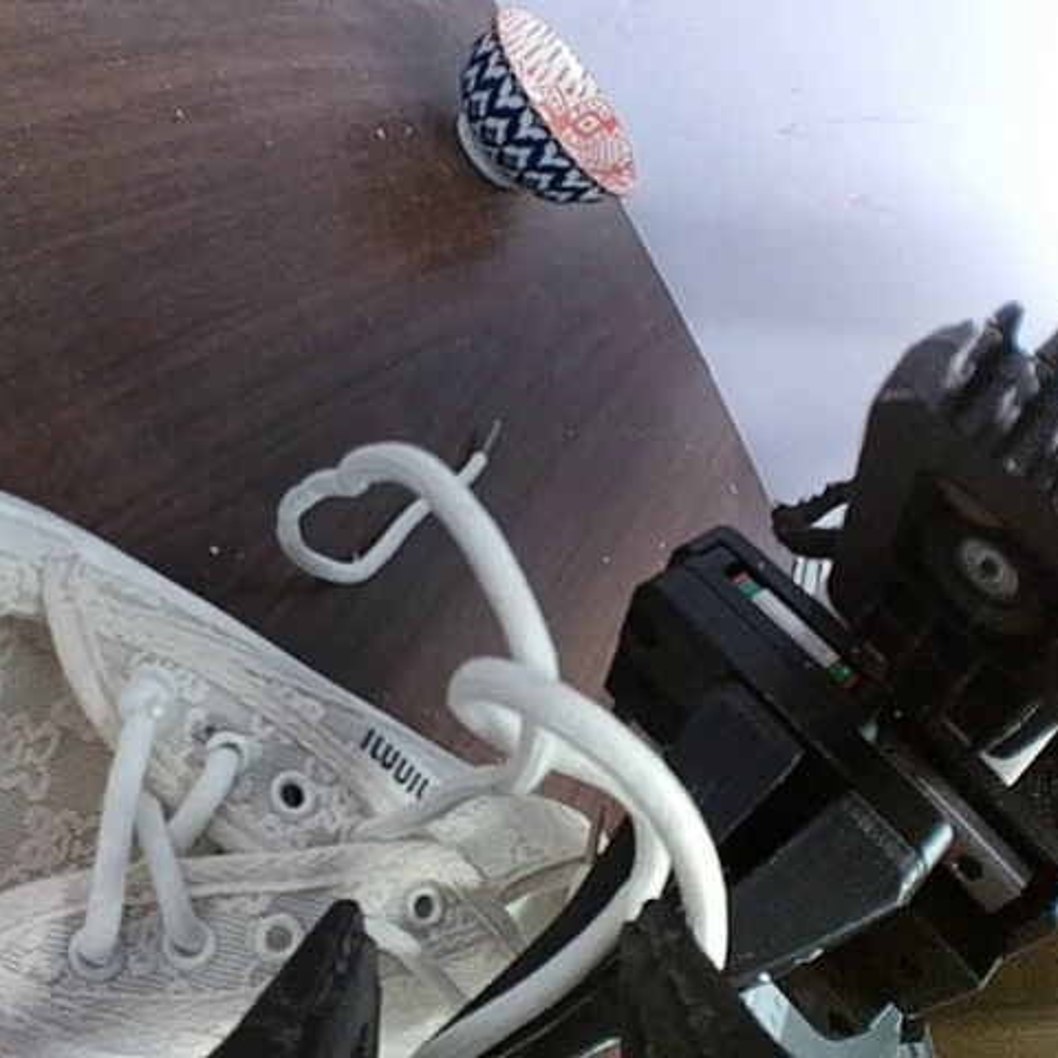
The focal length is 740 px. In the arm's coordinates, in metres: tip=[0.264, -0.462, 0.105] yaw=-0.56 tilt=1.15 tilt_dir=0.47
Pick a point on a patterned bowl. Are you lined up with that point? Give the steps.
Patterned bowl: at (541, 131)
Spot straight below the gripper: (191, 902)
Offset right in the picture ≈ 0.061 m
Offset up in the picture ≈ 0.299 m
Picture right, in the arm's axes = (cos(yaw), sin(yaw)) = (cos(-0.56), sin(-0.56)) = (0.847, -0.531)
Picture up, in the arm's axes = (-sin(yaw), cos(yaw)) = (0.531, 0.847)
Move = offset right × picture right + offset up × picture up = 0.061 × (0.847, -0.531) + 0.299 × (0.531, 0.847) = (0.210, 0.221) m
Goal = tip + move = (0.264, -0.462) + (0.210, 0.221) = (0.474, -0.241) m
Distance to move = √(0.210² + 0.221²) = 0.305 m
Lined up (within 0.02 m)? 0.305 ≥ 0.02, so no
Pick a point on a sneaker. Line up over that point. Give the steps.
Sneaker: at (5, 704)
Spot straight below the gripper: (191, 902)
Offset right in the picture ≈ -0.057 m
Offset up in the picture ≈ 0.028 m
Picture right, in the arm's axes = (cos(yaw), sin(yaw)) = (cos(-0.56), sin(-0.56)) = (0.847, -0.531)
Picture up, in the arm's axes = (-sin(yaw), cos(yaw)) = (0.531, 0.847)
Move = offset right × picture right + offset up × picture up = -0.057 × (0.847, -0.531) + 0.028 × (0.531, 0.847) = (-0.033, 0.054) m
Goal = tip + move = (0.264, -0.462) + (-0.033, 0.054) = (0.231, -0.408) m
Distance to move = √((-0.033)² + 0.054²) = 0.063 m
Lined up before moving (within 0.02 m)? 0.063 ≥ 0.02, so no
